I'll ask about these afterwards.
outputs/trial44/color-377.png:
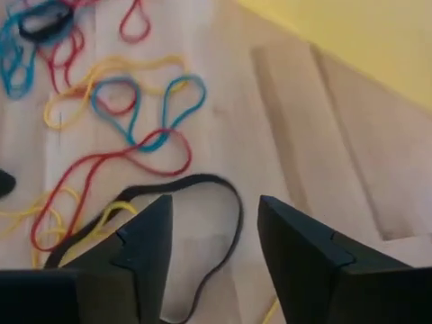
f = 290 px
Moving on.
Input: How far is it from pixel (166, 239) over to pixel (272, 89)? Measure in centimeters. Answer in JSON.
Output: {"result_cm": 15.9}
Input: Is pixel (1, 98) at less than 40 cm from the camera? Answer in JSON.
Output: {"result": true}
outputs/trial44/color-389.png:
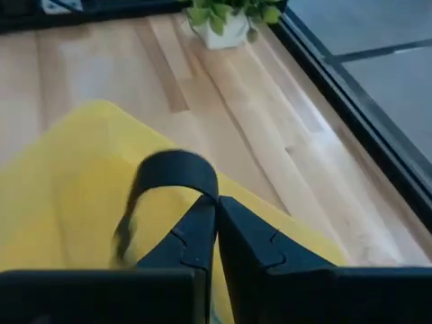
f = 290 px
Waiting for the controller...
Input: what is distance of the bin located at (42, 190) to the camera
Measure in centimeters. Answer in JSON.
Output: {"result_cm": 25.4}
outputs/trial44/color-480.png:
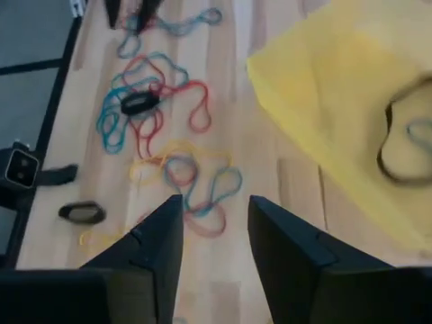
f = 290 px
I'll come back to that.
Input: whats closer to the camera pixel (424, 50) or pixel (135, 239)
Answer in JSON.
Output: {"result": "pixel (135, 239)"}
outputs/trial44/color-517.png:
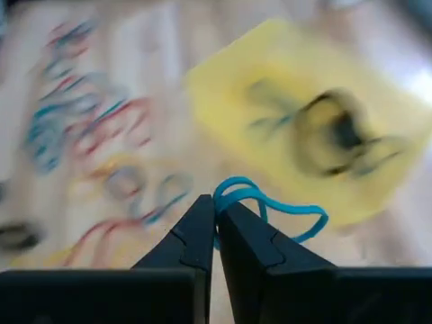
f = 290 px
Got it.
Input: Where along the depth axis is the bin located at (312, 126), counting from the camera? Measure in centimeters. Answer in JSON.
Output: {"result_cm": 40.2}
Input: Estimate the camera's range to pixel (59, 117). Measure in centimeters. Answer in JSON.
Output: {"result_cm": 38.6}
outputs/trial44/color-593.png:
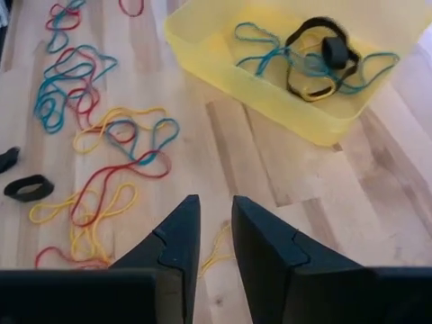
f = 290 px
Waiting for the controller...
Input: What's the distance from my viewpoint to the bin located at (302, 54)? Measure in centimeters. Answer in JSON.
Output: {"result_cm": 39.4}
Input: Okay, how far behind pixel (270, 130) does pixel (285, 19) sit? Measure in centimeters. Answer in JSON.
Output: {"result_cm": 8.1}
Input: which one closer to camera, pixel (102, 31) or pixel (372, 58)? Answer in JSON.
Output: {"result": "pixel (372, 58)"}
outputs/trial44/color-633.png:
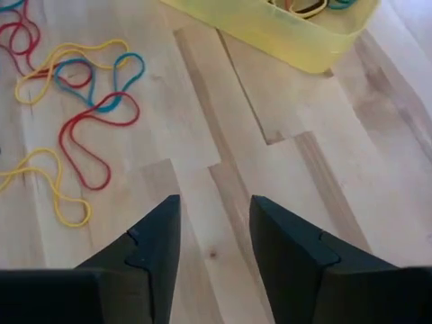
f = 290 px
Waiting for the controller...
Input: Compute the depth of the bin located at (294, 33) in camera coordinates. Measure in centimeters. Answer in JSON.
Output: {"result_cm": 24.8}
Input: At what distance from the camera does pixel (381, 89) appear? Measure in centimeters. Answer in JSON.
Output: {"result_cm": 28.5}
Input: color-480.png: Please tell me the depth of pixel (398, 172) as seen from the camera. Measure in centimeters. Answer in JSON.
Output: {"result_cm": 31.3}
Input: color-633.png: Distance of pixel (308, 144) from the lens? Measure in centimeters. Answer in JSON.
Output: {"result_cm": 27.1}
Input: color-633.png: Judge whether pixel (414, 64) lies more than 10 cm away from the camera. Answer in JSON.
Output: {"result": true}
